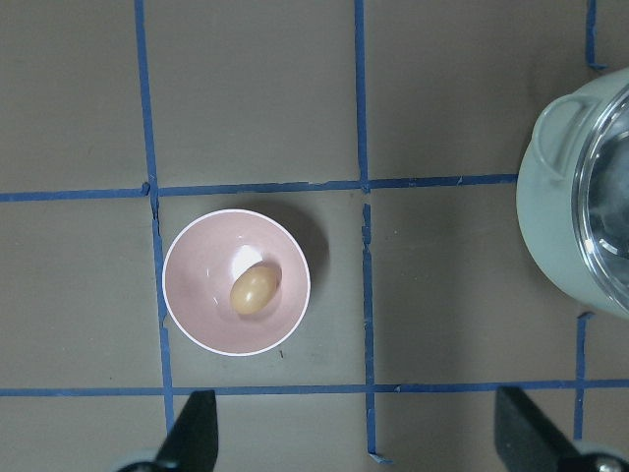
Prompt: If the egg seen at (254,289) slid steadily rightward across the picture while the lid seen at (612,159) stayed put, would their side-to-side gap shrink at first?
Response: yes

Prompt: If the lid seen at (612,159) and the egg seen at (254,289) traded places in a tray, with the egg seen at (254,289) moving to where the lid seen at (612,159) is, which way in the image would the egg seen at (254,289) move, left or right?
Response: right

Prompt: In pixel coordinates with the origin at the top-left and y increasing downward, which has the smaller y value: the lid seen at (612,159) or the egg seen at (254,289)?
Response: the lid

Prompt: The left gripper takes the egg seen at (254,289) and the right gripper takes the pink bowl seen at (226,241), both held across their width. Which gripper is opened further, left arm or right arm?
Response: right arm

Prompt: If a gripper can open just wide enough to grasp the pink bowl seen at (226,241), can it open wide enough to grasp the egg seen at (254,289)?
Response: yes

